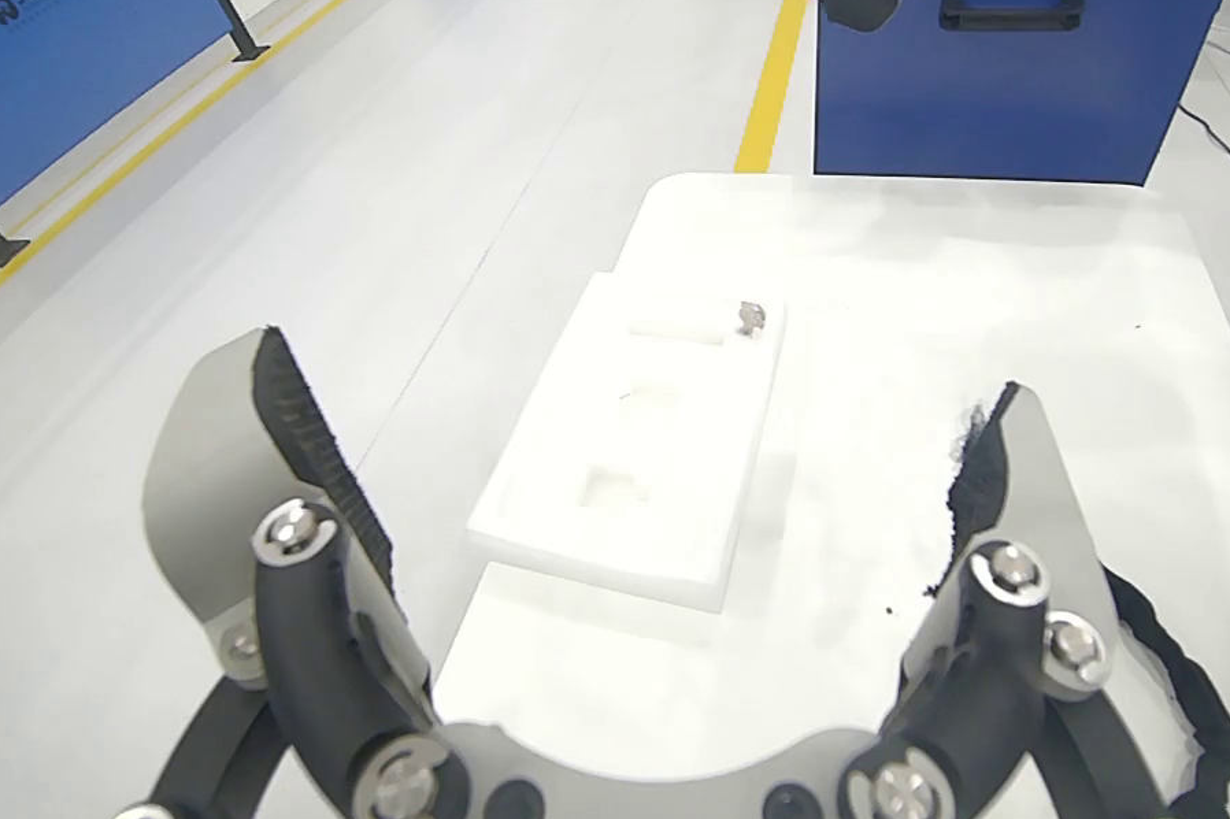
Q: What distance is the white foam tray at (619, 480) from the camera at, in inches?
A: The white foam tray at (619, 480) sits about 20.6 in away.
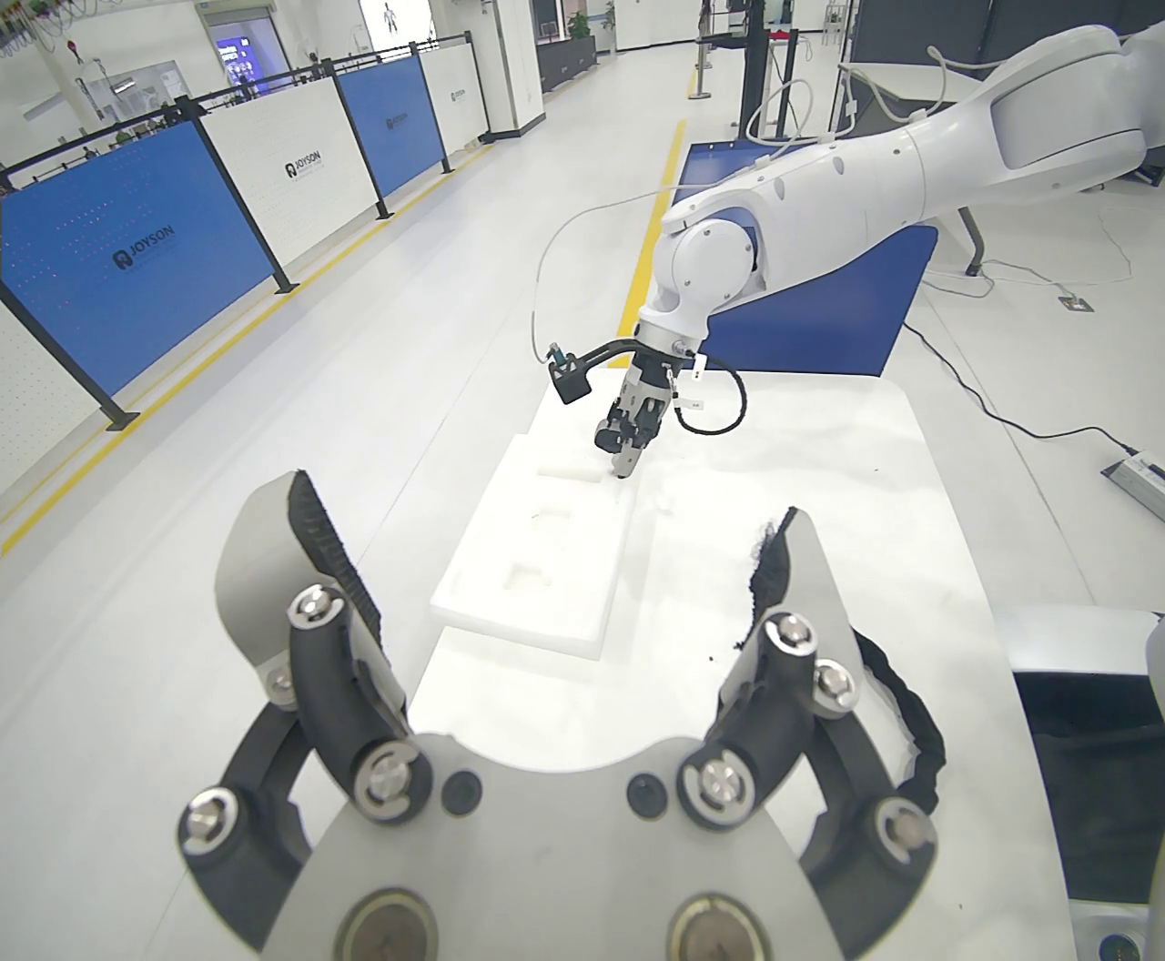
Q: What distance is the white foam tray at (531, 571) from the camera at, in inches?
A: The white foam tray at (531, 571) sits about 20.6 in away.
